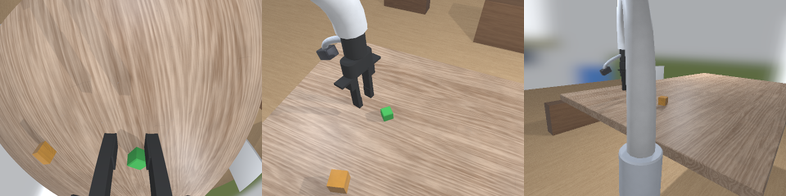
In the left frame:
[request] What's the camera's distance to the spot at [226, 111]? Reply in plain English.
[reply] From where the picture was taken, the spot at [226, 111] is about 12.8 centimetres away.
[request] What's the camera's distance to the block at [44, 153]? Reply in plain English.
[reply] From where the picture was taken, the block at [44, 153] is about 15.8 centimetres away.
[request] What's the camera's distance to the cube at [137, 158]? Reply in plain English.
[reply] From where the picture was taken, the cube at [137, 158] is about 13.9 centimetres away.
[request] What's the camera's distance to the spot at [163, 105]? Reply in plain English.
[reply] From where the picture was taken, the spot at [163, 105] is about 12.7 centimetres away.
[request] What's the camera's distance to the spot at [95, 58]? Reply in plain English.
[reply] From where the picture was taken, the spot at [95, 58] is about 10.7 centimetres away.
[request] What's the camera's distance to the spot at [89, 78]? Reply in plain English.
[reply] From where the picture was taken, the spot at [89, 78] is about 11.7 centimetres away.
